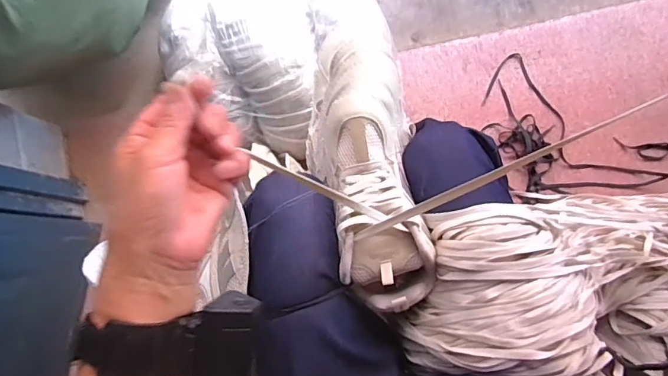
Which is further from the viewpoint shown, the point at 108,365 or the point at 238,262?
the point at 238,262

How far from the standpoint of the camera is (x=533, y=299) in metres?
0.424

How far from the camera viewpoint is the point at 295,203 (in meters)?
0.458

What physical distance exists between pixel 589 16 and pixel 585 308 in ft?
2.610

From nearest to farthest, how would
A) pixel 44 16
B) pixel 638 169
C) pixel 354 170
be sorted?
1. pixel 354 170
2. pixel 44 16
3. pixel 638 169

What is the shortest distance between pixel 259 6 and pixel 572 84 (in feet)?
2.188

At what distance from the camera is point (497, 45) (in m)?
0.966

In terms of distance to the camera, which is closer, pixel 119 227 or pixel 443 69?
pixel 119 227

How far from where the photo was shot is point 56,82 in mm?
1078

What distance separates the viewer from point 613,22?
96.0cm

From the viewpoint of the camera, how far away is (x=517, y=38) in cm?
96.6

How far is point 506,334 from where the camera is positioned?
42.0cm

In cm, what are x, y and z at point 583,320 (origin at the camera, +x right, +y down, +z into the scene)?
(24.5, 13.0, 43.4)

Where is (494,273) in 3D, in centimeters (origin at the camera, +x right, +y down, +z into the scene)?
(15.6, 8.2, 43.3)

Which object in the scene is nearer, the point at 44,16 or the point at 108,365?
the point at 108,365

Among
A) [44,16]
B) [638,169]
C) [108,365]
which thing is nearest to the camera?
[108,365]

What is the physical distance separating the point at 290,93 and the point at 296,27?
129 mm

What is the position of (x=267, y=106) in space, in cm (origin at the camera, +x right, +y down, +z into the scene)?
(-12.0, -15.1, 85.5)

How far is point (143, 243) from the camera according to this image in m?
0.275

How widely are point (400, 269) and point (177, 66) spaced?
0.637 m

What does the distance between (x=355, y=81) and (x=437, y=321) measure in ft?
0.857

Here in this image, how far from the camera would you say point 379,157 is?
18.18 inches

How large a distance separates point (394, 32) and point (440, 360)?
0.770 m
